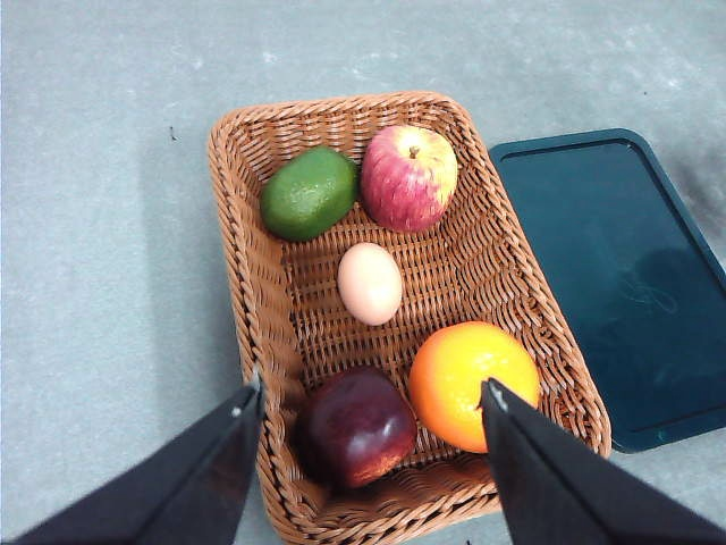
Question: I'm about to grab the green avocado at (309,192). How wide is it in m?
Answer: 0.053 m, roughly.

Question: How wide is the red-yellow apple at (410,177), for grasping purposes in m?
Answer: roughly 0.069 m

Question: How wide should I open the fingers to get around the egg at (371,283) in m?
Answer: About 0.044 m, judging by the image.

Question: The dark red apple at (354,426) or the egg at (371,283): which one is nearer the camera?
Answer: It's the dark red apple.

Question: How far is the red-yellow apple at (410,177) located from the dark red apple at (354,426) in m?
Answer: Straight line: 0.167 m.

